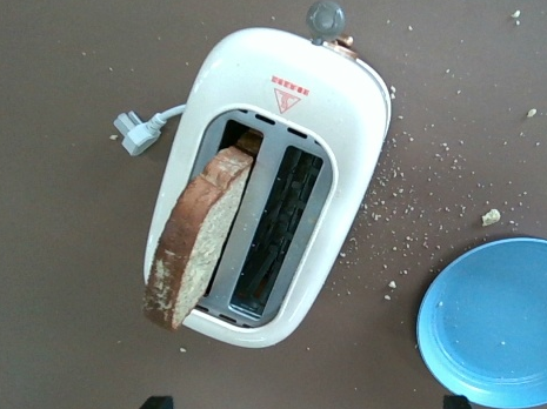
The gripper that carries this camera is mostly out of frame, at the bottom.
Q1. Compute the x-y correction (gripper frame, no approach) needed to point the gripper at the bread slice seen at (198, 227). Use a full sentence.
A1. To center the bread slice seen at (198, 227) on the tool axis, the gripper moves 6.3 cm to the left and 5.9 cm up.

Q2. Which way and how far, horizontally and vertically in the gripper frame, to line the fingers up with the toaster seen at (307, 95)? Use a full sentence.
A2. The alignment correction needed for the toaster seen at (307, 95) in the gripper frame is 0.9 cm to the left and 13.5 cm up.

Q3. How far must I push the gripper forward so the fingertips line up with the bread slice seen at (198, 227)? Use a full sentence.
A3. The remaining forward travel before the fingers are even with the bread slice seen at (198, 227) is 7.8 cm.

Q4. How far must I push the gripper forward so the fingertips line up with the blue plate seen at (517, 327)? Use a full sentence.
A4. The remaining forward travel before the fingers are even with the blue plate seen at (517, 327) is 31.5 cm.

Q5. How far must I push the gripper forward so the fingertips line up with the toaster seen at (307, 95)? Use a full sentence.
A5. The remaining forward travel before the fingers are even with the toaster seen at (307, 95) is 12.3 cm.

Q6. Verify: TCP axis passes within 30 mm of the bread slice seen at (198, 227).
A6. No.

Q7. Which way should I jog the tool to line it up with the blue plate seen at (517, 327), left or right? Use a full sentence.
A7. The blue plate seen at (517, 327) lies to the gripper's right.

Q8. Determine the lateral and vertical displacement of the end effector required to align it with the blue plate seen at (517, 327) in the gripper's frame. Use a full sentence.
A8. To line the gripper up with the blue plate seen at (517, 327) in its own frame, it should move 19.9 cm to the right and 6.6 cm down.

